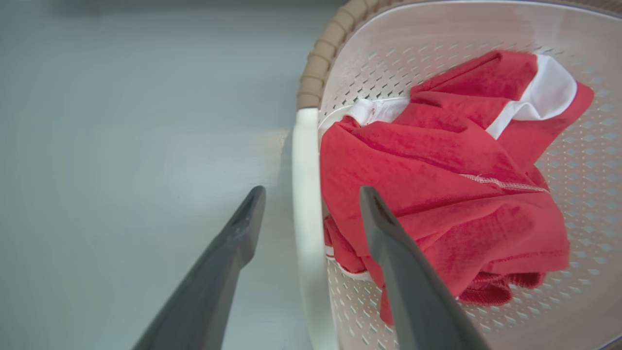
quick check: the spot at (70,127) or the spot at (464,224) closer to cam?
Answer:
The spot at (464,224) is closer.
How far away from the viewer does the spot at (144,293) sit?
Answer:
Maybe 22.4 cm.
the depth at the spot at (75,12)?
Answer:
Roughly 20.4 cm.
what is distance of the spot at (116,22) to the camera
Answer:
The spot at (116,22) sits about 21.3 cm away.
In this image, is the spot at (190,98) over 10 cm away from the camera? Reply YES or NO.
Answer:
YES
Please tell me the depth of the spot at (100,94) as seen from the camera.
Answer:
Approximately 21.3 cm.
